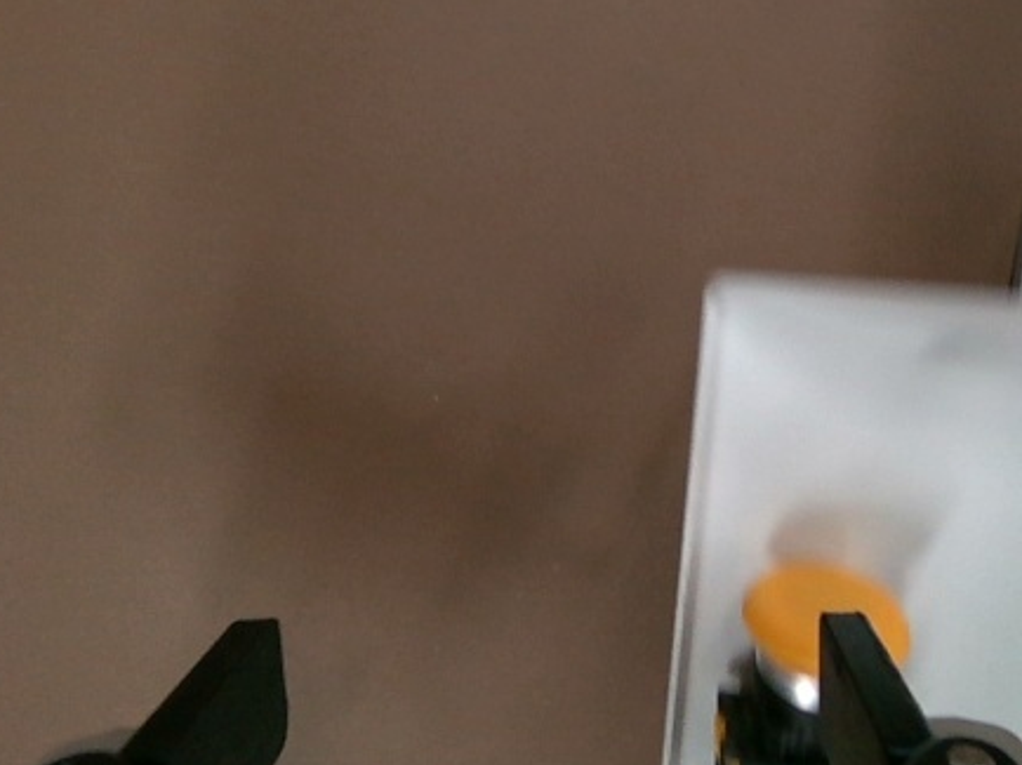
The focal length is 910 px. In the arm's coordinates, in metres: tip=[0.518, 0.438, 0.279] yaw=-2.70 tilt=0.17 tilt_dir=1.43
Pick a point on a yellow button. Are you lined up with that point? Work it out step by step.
Yellow button: pixel (792, 596)
Spot straight below the gripper: (639, 275)
Error right in the picture ≈ 0.050 m
Error up in the picture ≈ -0.034 m
Picture right, in the arm's axes = (cos(yaw), sin(yaw)) = (cos(-2.70), sin(-2.70)) = (-0.904, -0.427)
Picture up, in the arm's axes = (-sin(yaw), cos(yaw)) = (0.427, -0.904)
Move = error right × picture right + error up × picture up = 0.050 × (-0.904, -0.427) + (-0.034) × (0.427, -0.904) = (-0.060, 0.009) m
New position = tip + move = (0.518, 0.438) + (-0.060, 0.009) = (0.458, 0.447) m
Distance to move = √((-0.060)² + 0.009²) = 0.061 m
Lined up (within 0.02 m)? 0.061 ≥ 0.02, so no
